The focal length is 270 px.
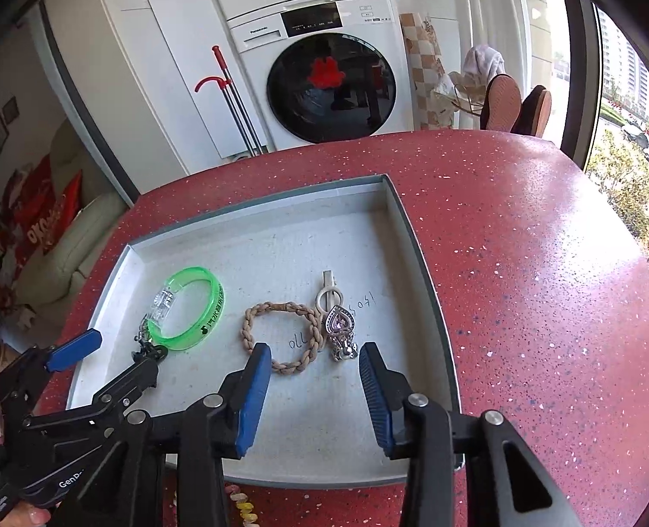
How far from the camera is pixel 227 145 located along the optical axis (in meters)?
1.056

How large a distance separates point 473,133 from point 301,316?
0.347 meters

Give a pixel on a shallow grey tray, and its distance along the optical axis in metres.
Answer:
(263,241), 0.232 metres

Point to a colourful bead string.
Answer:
(246, 516)

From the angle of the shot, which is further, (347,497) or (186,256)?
(186,256)

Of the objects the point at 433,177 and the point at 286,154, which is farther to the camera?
the point at 286,154

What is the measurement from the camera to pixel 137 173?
0.789 metres

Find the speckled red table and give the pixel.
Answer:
(515, 248)

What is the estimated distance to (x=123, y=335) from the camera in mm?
202

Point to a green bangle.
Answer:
(189,309)

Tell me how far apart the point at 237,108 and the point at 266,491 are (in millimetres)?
941

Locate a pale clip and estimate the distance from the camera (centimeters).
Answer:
(330, 291), 17.5 centimeters

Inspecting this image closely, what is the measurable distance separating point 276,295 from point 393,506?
0.522ft

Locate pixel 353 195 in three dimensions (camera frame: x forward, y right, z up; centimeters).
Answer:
(22.0, 2.5, 5.8)

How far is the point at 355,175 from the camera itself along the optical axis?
279 millimetres

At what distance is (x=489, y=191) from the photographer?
224 millimetres

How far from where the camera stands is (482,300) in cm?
15.7

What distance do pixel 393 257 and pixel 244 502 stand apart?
191 mm

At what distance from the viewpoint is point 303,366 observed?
14.6 cm

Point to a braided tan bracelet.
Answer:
(284,337)

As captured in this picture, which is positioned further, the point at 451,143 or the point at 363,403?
the point at 451,143

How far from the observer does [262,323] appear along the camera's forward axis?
0.581ft

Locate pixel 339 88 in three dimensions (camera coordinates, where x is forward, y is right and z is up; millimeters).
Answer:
(850, 62, 665)
